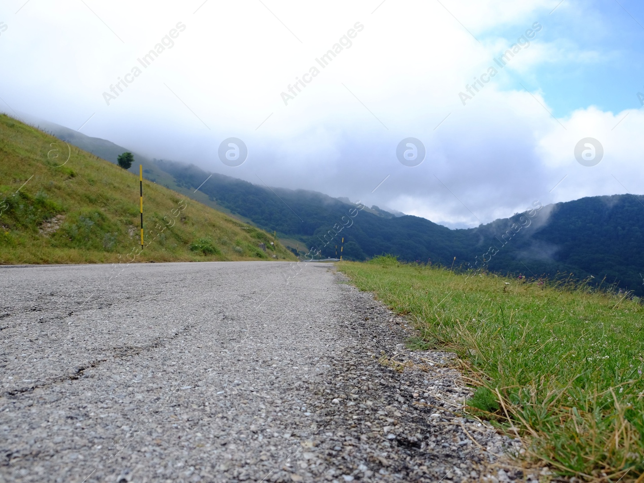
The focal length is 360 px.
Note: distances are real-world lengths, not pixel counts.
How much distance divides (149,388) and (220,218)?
123 feet

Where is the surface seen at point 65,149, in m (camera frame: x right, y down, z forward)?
(-18.76, -6.72, 26.16)

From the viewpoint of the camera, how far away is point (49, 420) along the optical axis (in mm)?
1637

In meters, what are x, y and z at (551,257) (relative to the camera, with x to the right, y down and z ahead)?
(38.53, 2.80, 60.09)

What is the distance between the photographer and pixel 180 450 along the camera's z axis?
1.48m

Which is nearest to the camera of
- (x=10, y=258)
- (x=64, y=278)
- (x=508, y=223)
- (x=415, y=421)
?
(x=415, y=421)

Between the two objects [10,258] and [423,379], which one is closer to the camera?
[423,379]

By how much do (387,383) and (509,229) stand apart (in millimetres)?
59367

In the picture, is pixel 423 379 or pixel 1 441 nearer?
pixel 1 441

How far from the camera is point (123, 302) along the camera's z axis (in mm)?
4615

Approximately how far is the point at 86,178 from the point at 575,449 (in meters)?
26.2

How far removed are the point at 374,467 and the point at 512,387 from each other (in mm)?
1021

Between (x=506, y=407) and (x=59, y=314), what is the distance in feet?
13.5

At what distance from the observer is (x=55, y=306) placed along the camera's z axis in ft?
13.3

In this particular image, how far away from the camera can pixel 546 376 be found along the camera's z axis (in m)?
2.28

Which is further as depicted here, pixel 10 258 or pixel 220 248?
pixel 220 248

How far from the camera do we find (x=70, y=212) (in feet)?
55.1

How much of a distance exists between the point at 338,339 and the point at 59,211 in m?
17.7

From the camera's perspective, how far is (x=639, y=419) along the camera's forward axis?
1.71m

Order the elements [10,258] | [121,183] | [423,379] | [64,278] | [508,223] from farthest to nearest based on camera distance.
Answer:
[508,223], [121,183], [10,258], [64,278], [423,379]

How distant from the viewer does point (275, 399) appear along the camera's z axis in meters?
2.05

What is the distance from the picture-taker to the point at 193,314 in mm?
4219

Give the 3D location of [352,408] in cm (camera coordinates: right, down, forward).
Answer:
(17, 94, 202)
